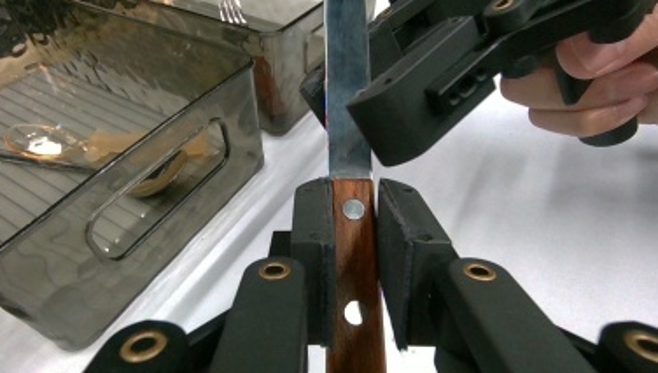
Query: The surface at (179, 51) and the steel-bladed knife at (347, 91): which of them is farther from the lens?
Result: the surface at (179, 51)
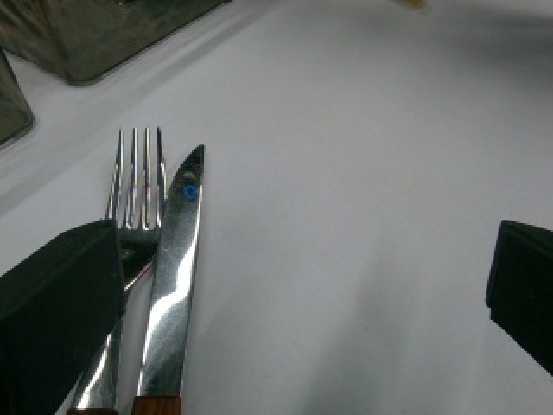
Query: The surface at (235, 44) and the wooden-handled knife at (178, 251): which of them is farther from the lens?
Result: the surface at (235, 44)
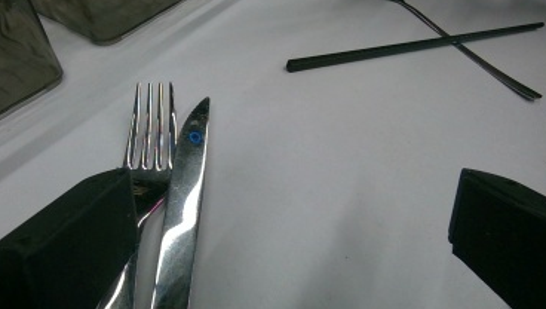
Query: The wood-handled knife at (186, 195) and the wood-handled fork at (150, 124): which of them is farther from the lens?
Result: the wood-handled fork
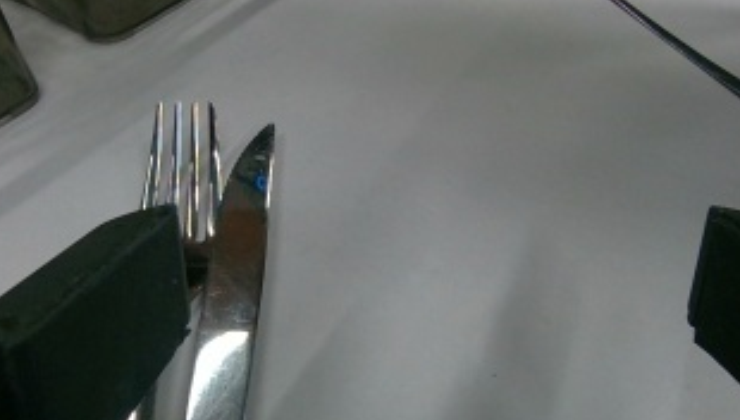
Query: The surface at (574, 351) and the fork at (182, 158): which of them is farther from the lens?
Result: the fork at (182, 158)
